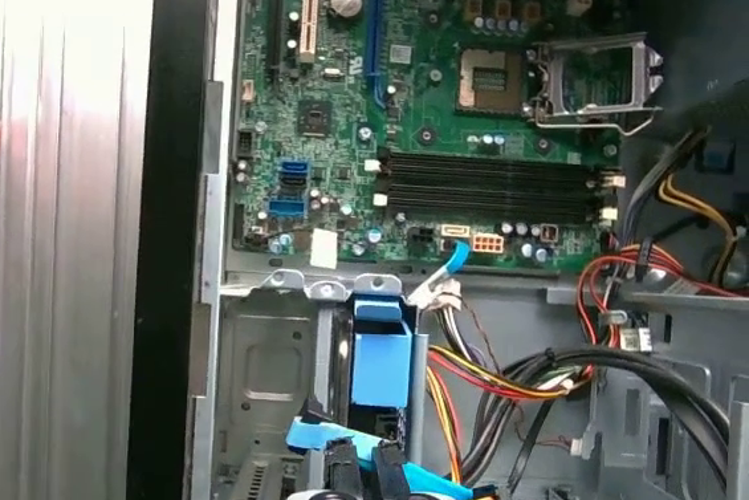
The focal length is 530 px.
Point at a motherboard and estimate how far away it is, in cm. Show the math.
Position in the image: (438, 98)
Endpoints: (239, 104), (645, 113)
Apparent size = √((645 - 239)² + (113 - 104)²) = 406 px
Actual size ≈ 24.7 cm
Depth = focal length · actual size / apparent size = 530 · 24.7 / 406 = 32.2 cm
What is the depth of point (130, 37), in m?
0.346
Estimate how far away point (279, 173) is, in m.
0.329
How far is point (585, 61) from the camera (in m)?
0.330
